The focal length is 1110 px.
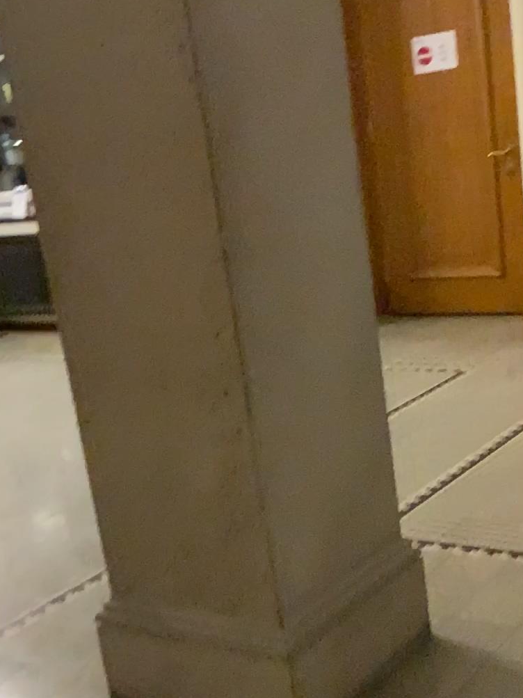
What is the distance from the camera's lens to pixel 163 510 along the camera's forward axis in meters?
2.59

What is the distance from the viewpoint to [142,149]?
2353 millimetres

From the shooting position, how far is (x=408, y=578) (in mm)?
2776

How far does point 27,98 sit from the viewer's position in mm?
2513

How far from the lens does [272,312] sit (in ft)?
7.81

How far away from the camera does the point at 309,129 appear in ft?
8.08

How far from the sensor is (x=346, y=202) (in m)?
2.60

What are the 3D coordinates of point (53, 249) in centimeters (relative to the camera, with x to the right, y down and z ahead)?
(-48, -23, 263)

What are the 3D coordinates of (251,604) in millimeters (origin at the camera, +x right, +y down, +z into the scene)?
(-22, 572, 2458)

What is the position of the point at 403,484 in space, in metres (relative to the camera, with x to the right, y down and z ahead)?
(0.52, 0.50, 4.05)

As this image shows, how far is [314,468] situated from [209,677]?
0.57 meters

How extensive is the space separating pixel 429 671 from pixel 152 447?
0.88 meters

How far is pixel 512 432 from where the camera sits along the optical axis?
4420mm

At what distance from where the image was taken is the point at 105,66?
7.73 feet
